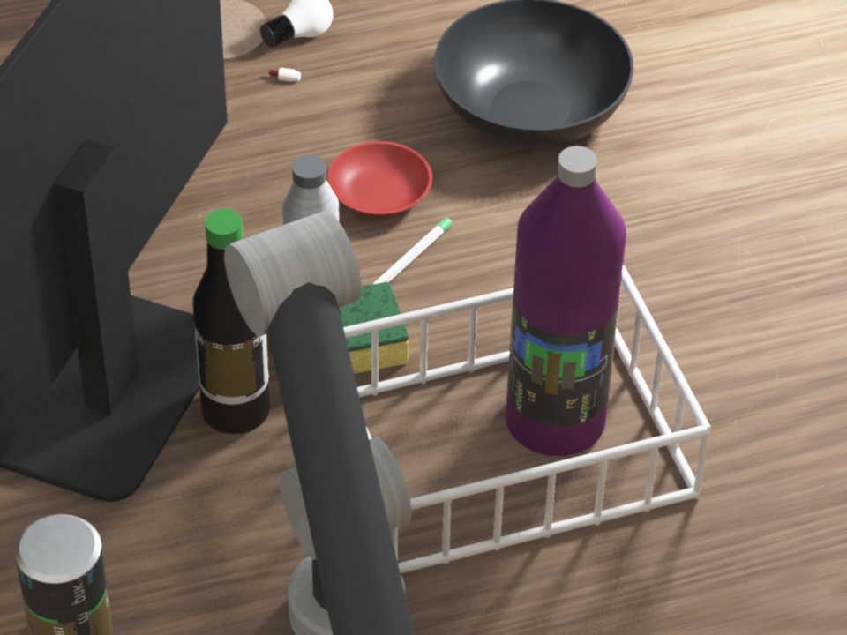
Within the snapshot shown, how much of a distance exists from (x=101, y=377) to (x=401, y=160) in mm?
413

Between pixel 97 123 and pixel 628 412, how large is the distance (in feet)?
1.743

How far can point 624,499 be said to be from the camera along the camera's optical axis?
2031 millimetres

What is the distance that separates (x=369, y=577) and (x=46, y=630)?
1.155 ft

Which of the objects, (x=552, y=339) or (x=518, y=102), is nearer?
(x=552, y=339)

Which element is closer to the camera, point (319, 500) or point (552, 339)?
point (319, 500)

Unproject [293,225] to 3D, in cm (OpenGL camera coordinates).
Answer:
(-9.5, 6.8, -175.1)

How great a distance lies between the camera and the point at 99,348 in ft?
6.599

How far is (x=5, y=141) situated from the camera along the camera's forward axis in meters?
1.777

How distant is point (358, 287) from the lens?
175.0cm

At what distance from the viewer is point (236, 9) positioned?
245.5 cm

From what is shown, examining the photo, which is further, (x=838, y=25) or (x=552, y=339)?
(x=838, y=25)

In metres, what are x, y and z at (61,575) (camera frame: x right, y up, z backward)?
(-0.276, -0.196, -1.817)

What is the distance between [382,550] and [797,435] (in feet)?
1.846

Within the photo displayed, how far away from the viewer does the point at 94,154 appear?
190.4 cm

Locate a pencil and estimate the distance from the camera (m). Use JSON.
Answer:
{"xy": [416, 250], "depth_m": 2.216}

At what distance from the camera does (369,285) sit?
214.6 cm

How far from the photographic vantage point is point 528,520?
2.014m
